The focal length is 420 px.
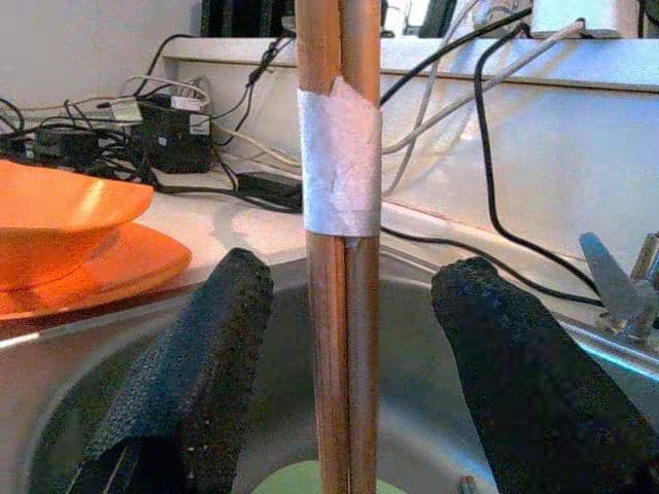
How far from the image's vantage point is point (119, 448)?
0.056 meters

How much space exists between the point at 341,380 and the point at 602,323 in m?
0.353

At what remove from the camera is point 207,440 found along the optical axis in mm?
60

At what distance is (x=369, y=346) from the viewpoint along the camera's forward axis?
3.62 inches

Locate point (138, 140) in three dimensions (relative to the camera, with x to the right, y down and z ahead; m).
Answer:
(-0.324, -0.172, 0.701)

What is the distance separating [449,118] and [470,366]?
428mm

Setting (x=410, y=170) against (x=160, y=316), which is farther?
(x=410, y=170)

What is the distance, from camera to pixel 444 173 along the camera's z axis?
1.618 ft

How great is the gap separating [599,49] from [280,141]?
451 mm

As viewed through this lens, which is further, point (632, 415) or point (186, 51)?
point (186, 51)

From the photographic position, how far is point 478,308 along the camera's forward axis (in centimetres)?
8.4

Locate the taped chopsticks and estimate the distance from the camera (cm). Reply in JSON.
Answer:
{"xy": [338, 206], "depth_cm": 8.3}

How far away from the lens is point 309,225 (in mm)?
87

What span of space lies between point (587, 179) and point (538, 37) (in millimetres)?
143

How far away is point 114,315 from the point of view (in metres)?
0.275

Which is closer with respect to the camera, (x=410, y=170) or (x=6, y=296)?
(x=6, y=296)

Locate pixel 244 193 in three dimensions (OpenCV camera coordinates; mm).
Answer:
(-123, -70, 609)

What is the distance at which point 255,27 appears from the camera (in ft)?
2.454
